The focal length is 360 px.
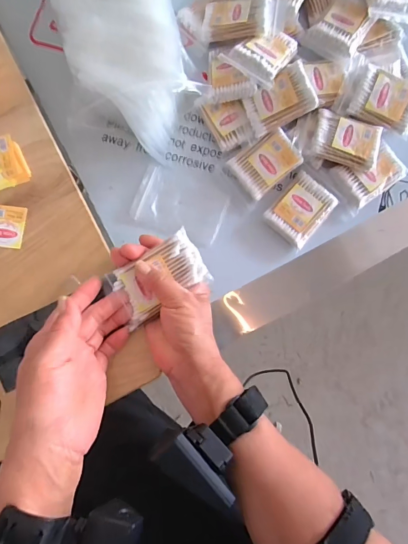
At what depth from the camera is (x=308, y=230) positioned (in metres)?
0.42

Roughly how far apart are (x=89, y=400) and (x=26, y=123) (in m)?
0.29

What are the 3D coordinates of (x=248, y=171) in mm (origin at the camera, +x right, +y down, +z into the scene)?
(52, -116, 416)

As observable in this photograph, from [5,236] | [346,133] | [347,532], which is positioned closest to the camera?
[347,532]

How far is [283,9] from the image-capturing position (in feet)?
1.33

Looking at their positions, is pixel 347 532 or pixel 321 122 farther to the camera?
pixel 321 122

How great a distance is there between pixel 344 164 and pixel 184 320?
25.7cm

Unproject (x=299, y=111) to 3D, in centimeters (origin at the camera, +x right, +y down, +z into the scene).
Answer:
(10.5, -17.7, 39.8)

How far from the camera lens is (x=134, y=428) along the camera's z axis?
1.213ft

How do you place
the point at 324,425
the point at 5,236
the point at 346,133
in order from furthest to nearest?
the point at 324,425 → the point at 346,133 → the point at 5,236

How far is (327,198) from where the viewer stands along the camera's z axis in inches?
16.43

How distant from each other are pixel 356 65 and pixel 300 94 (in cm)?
7.9

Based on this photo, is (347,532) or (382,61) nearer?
(347,532)

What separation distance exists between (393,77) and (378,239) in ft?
1.71

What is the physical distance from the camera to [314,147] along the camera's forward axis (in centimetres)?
40.6

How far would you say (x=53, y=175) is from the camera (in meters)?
0.37

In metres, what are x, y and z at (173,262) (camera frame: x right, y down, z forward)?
(-0.029, -0.009, 0.345)

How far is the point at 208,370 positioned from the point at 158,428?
0.12 m

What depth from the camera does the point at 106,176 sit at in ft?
1.42

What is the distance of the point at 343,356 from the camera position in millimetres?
875

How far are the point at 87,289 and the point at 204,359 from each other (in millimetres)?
125

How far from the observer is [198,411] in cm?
31.7

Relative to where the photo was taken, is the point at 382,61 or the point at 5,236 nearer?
the point at 5,236
